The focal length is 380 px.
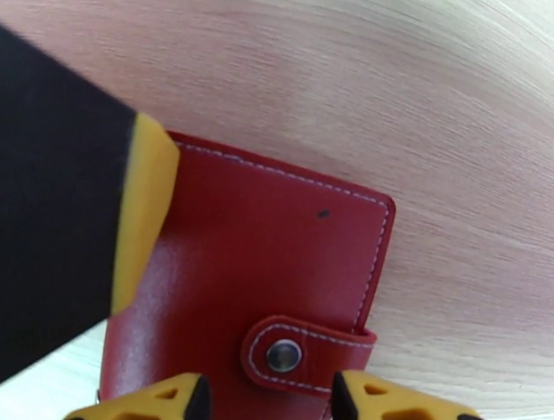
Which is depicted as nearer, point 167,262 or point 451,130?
point 167,262

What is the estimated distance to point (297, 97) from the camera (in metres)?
0.118

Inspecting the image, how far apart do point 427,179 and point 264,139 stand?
0.057m

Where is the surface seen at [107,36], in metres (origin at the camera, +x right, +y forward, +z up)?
(-0.059, 0.110, 0.061)

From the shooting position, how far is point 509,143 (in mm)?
126

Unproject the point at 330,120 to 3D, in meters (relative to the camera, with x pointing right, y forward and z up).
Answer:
(0.018, 0.119, 0.029)

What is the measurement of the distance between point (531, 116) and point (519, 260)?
0.061m

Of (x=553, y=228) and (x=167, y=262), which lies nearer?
(x=167, y=262)

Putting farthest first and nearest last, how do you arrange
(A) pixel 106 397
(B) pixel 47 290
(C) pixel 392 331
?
(C) pixel 392 331
(A) pixel 106 397
(B) pixel 47 290

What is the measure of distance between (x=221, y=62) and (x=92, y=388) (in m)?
0.123

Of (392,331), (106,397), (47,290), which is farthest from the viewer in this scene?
(392,331)

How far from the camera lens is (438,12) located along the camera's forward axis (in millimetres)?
123

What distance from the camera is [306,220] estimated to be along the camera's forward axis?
0.106 metres

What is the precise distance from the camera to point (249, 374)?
99 millimetres

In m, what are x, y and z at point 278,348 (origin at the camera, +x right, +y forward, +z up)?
(0.001, 0.099, -0.038)

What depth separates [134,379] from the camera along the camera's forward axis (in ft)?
0.330

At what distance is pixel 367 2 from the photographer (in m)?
0.120

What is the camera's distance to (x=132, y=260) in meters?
0.060

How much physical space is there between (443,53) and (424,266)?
0.262 feet

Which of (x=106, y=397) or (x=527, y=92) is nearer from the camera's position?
(x=106, y=397)

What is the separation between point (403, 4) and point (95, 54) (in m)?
0.116

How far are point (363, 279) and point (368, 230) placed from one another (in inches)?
0.58

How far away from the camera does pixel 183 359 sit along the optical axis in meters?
0.101
